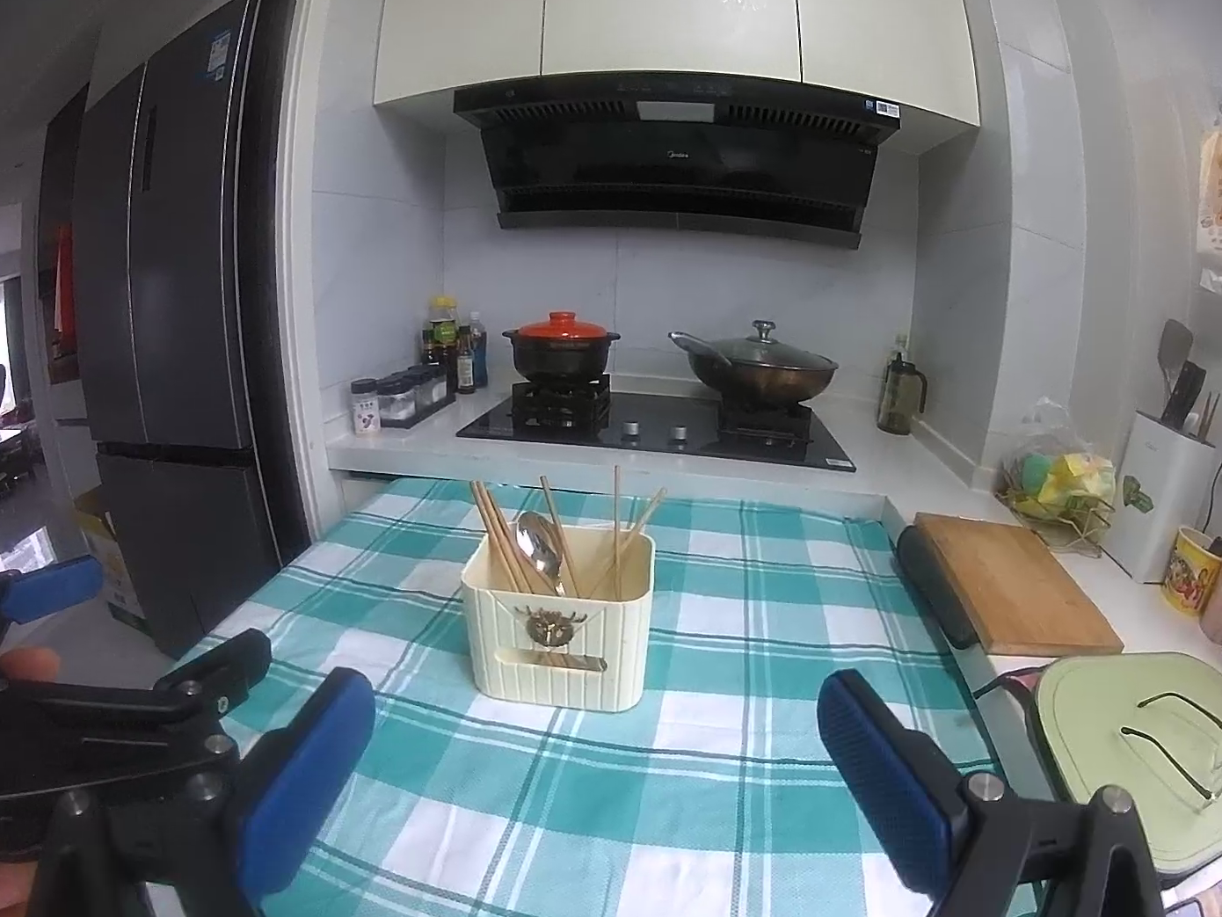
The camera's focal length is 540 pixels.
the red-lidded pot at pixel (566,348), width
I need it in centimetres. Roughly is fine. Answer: 21
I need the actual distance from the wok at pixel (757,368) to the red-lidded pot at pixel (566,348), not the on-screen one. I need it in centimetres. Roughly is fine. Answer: 38
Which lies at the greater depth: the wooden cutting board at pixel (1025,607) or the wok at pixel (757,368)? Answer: wok
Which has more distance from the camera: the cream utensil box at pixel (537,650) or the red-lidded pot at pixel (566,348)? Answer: red-lidded pot
